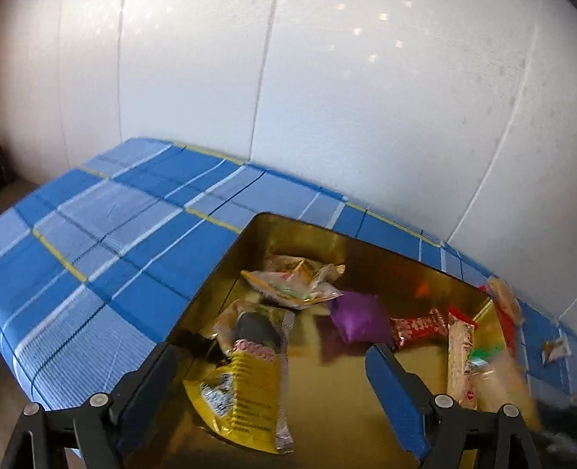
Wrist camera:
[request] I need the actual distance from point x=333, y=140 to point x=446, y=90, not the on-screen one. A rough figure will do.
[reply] 21 centimetres
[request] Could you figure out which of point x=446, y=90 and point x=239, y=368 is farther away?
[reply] Point x=446, y=90
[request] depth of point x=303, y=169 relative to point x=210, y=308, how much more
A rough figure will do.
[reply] 28 centimetres
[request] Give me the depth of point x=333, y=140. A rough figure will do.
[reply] 42 centimetres
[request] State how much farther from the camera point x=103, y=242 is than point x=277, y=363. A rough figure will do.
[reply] 9 centimetres
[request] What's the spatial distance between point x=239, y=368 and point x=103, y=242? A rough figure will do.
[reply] 23 centimetres
